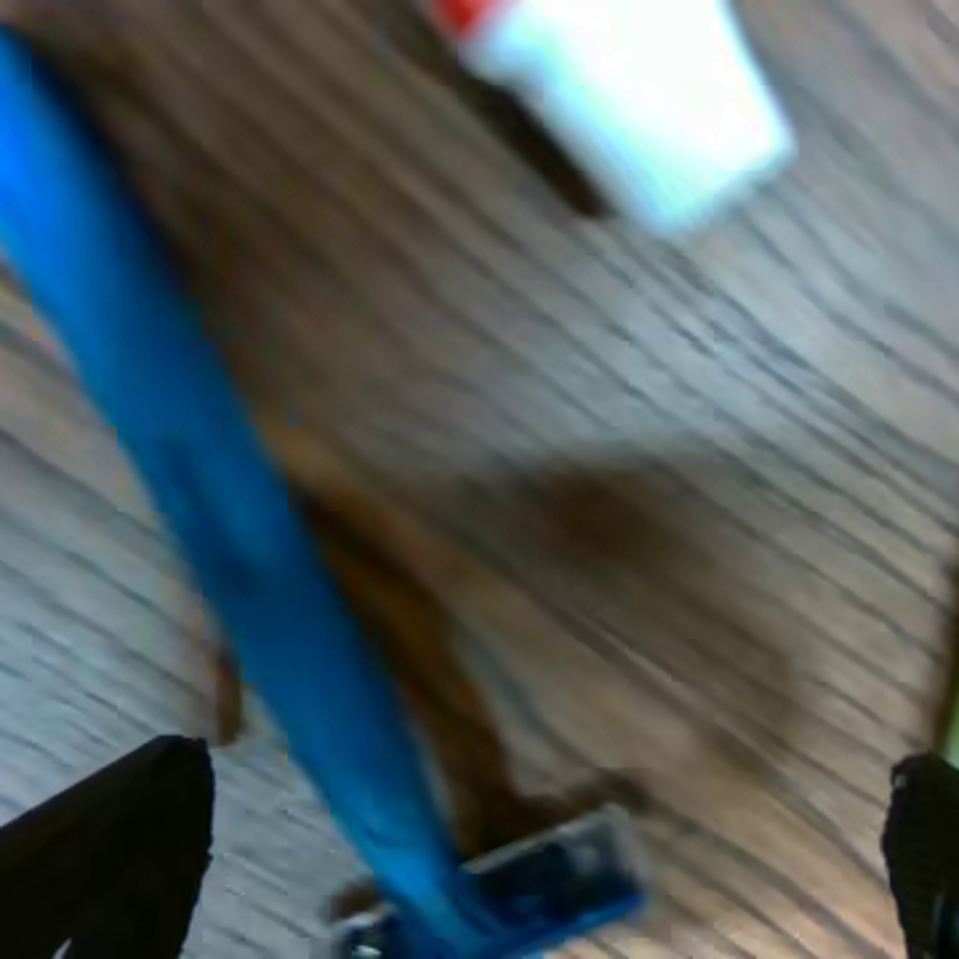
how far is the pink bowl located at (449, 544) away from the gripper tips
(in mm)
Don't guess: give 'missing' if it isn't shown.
missing
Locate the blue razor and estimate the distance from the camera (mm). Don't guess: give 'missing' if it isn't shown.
(198, 507), 88 millimetres
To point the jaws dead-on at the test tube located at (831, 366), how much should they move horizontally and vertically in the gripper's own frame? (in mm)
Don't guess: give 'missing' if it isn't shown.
missing
